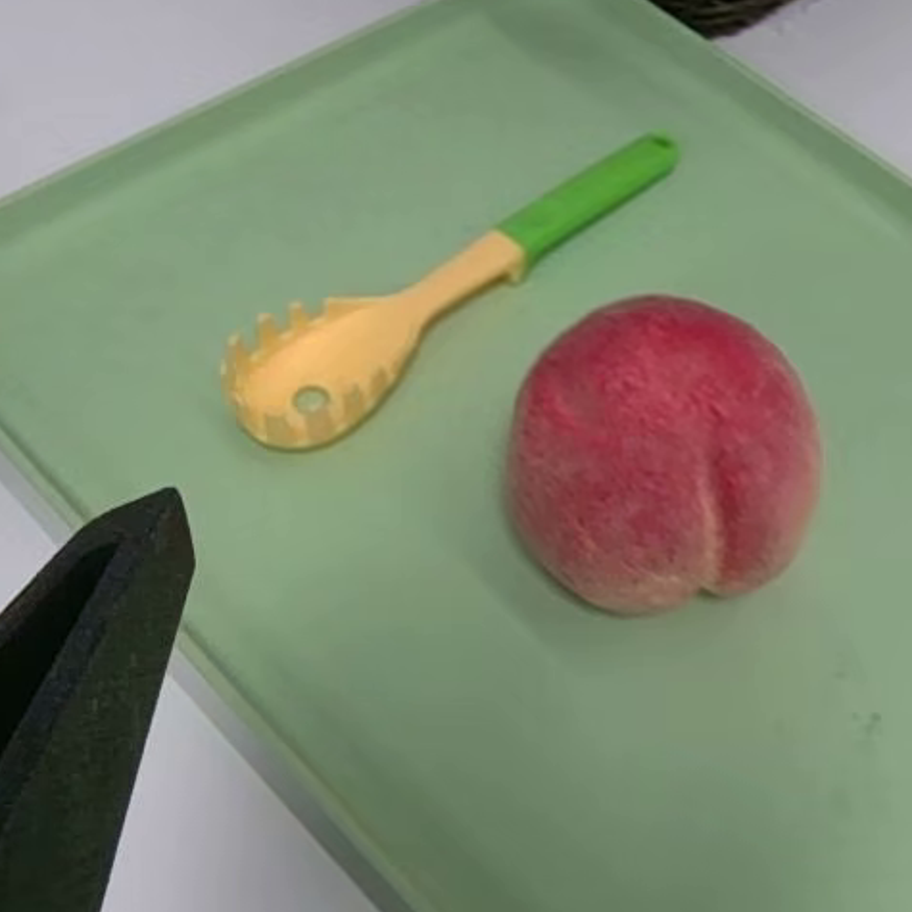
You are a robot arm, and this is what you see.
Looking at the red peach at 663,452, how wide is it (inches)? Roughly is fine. 3 in or so.
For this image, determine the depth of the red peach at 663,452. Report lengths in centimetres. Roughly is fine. About 26 cm from the camera.
